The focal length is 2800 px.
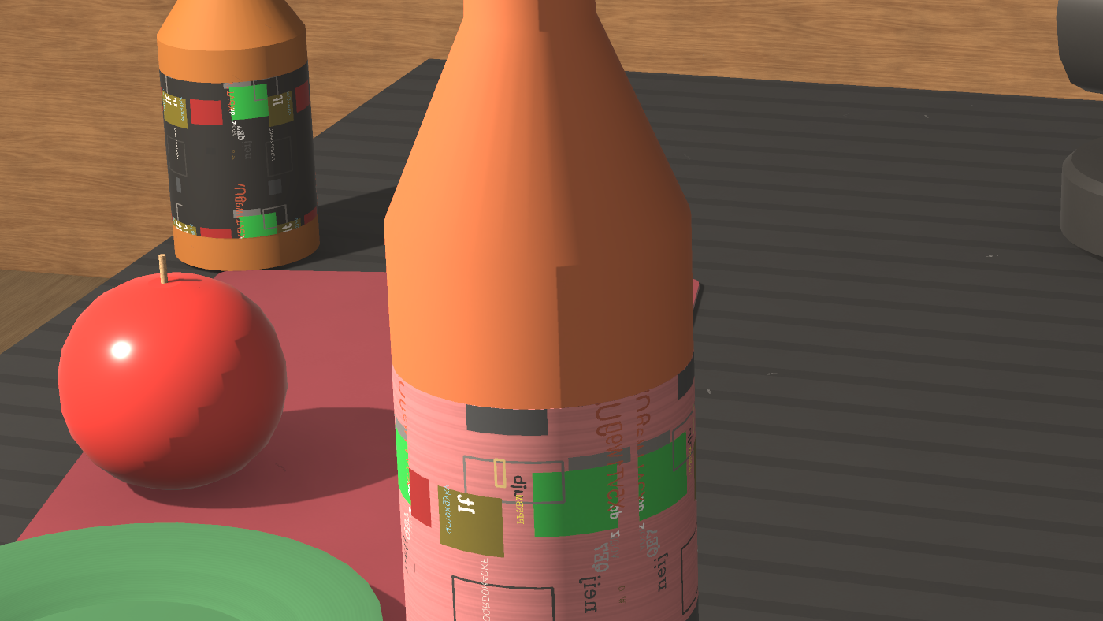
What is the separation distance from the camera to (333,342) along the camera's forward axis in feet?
3.731

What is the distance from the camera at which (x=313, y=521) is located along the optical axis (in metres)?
0.974

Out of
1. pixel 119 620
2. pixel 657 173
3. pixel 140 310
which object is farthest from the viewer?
pixel 140 310

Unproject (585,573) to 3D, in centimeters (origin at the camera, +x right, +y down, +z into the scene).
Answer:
(0.8, 6.4, 68.5)

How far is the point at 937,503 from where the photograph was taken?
0.975m

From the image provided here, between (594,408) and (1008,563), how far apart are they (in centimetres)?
30.1

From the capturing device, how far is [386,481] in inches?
39.51

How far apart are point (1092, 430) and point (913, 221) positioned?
249 mm

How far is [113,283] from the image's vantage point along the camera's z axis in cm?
122.0

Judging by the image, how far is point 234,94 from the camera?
119.6cm

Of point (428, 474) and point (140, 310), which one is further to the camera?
point (140, 310)

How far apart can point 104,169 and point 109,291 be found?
3018 mm

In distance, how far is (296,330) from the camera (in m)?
1.151

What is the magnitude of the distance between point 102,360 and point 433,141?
327 mm

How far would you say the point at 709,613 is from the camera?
90.1 centimetres

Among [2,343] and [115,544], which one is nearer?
[115,544]

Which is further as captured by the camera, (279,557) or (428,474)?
(279,557)

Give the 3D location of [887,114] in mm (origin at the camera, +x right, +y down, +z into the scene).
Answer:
(171, -100, 1421)

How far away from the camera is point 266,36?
1.195 meters

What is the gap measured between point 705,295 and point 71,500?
30.8 cm

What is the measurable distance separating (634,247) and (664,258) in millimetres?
11

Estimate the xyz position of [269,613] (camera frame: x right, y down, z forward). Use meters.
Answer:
(-0.090, 0.097, 0.891)

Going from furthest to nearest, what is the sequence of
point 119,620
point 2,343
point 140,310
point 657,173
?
point 2,343
point 140,310
point 119,620
point 657,173
